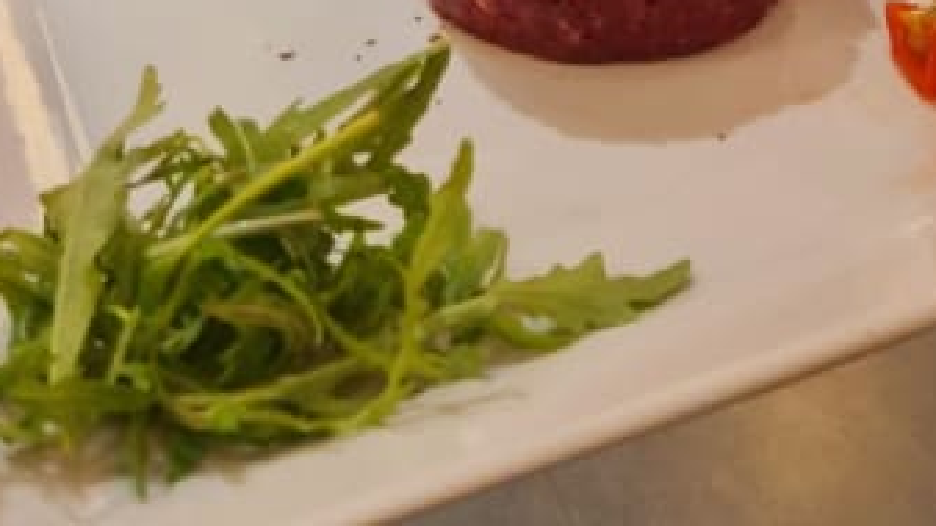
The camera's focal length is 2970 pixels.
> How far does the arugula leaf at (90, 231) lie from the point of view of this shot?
51.2 cm
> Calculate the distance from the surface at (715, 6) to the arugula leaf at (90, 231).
17.7 cm
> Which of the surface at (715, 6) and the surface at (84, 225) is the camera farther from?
The surface at (715, 6)
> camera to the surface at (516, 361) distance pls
53.6 cm
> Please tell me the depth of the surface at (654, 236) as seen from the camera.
59.1 cm
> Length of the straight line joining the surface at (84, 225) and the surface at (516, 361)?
8.1 cm
